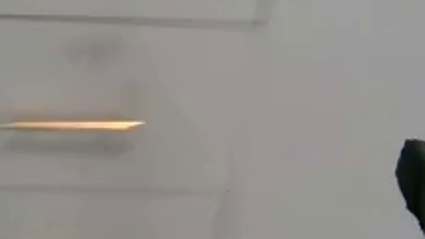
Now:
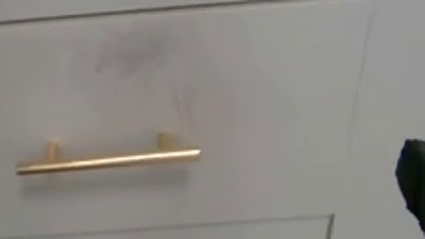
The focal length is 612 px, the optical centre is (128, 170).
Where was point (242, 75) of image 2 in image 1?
[168, 73]
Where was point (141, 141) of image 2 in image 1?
[94, 116]
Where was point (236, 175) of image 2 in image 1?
[159, 150]
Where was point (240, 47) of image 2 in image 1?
[168, 52]
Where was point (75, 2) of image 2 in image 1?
[59, 8]
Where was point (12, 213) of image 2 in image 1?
out of view
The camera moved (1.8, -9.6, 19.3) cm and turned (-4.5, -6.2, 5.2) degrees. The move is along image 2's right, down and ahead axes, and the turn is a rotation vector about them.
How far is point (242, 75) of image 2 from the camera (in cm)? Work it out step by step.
Match in image 1: (168, 73)
Lens distortion: small
With the camera's turn undone = (168, 73) rotated by (4.5, 6.2, -5.2) degrees = (225, 15)
Parallax in y = 15 − 75 = -60 px
Pixels from centre = 15 − 170 = -155 px
Depth = (focal length × move down − pixels from centre × move ahead) ÷ parallax = (612 × (-9.6) − (-155) × 19.3) ÷ (-60) = (-5875.2 − (-2991.5)) ÷ (-60) = -2883.7 ÷ (-60) = 48.1 cm
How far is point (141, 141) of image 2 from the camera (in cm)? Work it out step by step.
Match in image 1: (94, 116)
Lens distortion: small
With the camera's turn undone = (94, 116) rotated by (4.5, 6.2, -5.2) degrees = (153, 68)
Parallax in y = 68 − 141 = -73 px
Pixels from centre = 68 − 170 = -102 px
Depth = (focal length × move down − pixels from centre × move ahead) ÷ parallax = (612 × (-9.6) − (-102) × 19.3) ÷ (-73) = (-5875.2 − (-1968.6)) ÷ (-73) = -3906.6 ÷ (-73) = 53.5 cm
